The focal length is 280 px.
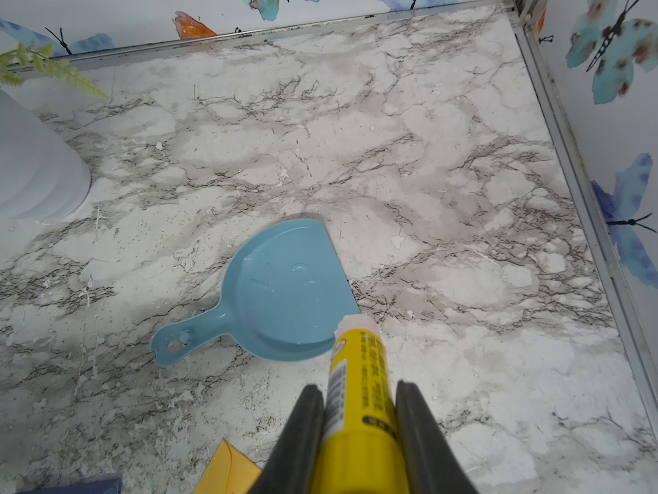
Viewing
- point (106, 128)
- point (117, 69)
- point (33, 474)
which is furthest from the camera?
point (117, 69)

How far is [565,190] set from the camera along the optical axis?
0.309 m

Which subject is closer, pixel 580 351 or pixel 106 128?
pixel 580 351

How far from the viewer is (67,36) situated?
1.510 feet

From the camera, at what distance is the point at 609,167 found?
0.322 m

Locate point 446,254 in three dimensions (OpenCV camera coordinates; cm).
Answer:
(13.7, 0.8, 30.9)

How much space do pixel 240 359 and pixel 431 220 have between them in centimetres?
26.2

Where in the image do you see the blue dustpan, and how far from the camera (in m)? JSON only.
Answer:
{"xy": [289, 294], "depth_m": 0.321}

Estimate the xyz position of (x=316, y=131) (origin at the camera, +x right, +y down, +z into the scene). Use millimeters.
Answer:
(-14, -144, 373)

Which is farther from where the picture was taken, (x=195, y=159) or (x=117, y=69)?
(x=117, y=69)

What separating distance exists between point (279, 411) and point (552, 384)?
0.281 m

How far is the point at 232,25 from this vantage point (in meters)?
0.449

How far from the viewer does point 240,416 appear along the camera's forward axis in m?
0.298

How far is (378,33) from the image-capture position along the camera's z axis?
0.403m

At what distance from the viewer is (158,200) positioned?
0.377 m

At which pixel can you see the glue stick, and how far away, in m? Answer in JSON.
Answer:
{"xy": [355, 359], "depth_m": 0.094}

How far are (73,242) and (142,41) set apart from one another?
1.041 ft

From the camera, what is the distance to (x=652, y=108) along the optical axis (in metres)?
0.266

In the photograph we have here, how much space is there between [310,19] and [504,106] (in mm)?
320
